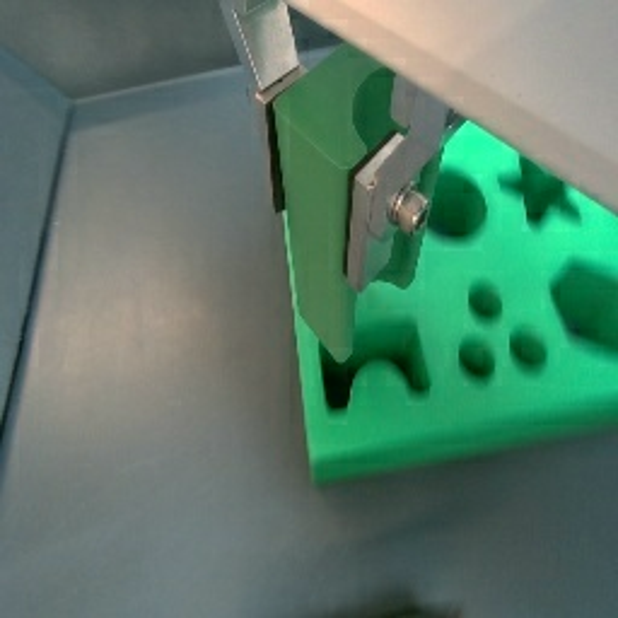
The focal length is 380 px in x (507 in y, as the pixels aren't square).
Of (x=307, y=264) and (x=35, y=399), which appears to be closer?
(x=307, y=264)

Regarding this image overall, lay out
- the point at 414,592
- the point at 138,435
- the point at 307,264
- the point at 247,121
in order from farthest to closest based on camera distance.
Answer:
the point at 247,121
the point at 138,435
the point at 414,592
the point at 307,264

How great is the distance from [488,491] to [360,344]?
109 mm

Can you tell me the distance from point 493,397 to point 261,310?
0.170 meters

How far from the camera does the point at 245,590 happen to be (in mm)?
226

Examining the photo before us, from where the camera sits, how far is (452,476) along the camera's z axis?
246 mm

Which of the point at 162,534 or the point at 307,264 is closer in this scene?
the point at 307,264

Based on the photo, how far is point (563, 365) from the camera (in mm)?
220

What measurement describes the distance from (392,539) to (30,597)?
0.223 metres

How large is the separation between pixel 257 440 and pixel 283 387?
0.034 metres

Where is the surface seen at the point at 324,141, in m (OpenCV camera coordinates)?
(0.007, -0.039, 0.116)

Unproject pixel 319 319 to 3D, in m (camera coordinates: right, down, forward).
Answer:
(0.008, 0.004, 0.178)

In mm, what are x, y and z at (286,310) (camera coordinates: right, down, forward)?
(-13, 1, 299)

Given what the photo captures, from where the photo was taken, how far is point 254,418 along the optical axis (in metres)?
0.266

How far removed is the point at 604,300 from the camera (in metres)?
0.250

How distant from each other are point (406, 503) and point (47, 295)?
12.07 inches

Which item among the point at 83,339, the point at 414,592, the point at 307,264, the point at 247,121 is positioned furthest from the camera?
the point at 247,121

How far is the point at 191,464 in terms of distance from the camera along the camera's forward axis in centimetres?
25.5

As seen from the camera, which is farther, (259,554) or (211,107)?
(211,107)

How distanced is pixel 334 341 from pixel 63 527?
20.4 cm

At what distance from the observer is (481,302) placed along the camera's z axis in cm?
25.1

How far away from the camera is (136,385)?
0.915 ft

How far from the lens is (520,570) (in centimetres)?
22.4
